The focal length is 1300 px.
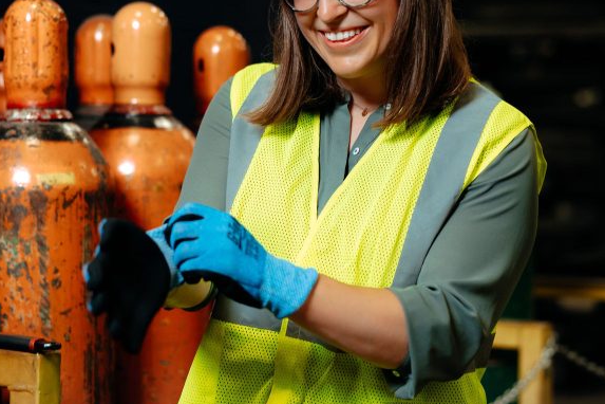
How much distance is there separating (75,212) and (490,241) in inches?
40.7

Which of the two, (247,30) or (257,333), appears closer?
(257,333)

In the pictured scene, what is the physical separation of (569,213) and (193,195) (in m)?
6.81

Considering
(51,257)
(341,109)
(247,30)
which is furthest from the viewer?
(247,30)

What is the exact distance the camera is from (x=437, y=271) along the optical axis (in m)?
1.69

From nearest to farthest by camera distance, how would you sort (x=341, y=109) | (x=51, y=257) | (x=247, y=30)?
1. (x=341, y=109)
2. (x=51, y=257)
3. (x=247, y=30)

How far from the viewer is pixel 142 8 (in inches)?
110

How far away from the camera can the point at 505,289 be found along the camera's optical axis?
1735 mm

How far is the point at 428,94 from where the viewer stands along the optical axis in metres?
1.80

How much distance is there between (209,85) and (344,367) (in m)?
1.40

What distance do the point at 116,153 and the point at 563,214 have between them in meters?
6.22

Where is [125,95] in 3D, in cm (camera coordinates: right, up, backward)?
(-39, 23, -287)

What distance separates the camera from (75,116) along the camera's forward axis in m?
3.17

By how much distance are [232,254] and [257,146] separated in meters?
0.32

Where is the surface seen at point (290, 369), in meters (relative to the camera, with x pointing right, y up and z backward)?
(-0.02, -0.23, -1.82)

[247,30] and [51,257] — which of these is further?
[247,30]

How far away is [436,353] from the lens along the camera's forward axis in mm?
1652

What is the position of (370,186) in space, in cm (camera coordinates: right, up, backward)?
(9, 2, -179)

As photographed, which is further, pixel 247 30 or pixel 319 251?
pixel 247 30

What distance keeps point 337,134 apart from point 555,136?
609 centimetres

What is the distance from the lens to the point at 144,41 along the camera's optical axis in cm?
281

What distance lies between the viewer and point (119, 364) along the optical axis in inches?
108

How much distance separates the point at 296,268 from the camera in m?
1.62
